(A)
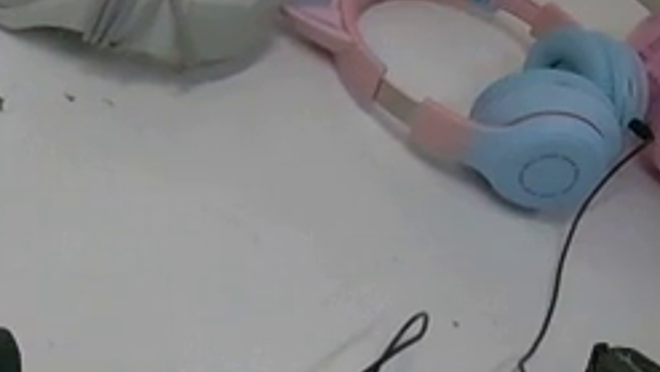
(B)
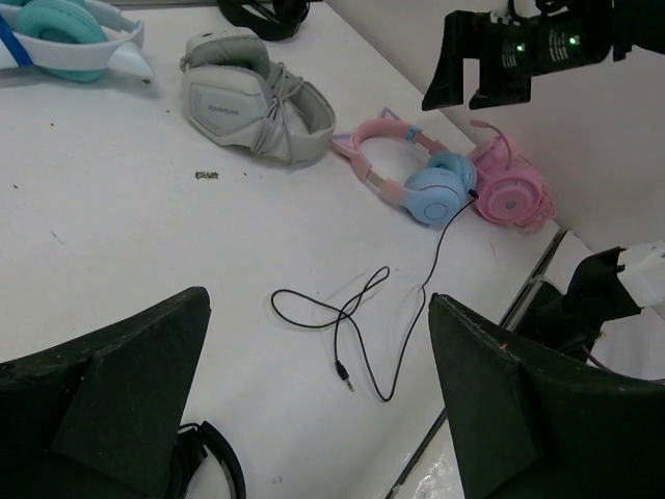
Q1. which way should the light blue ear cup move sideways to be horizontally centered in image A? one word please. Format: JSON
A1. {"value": "left"}

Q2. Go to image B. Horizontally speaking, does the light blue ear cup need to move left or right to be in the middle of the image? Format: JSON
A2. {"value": "left"}

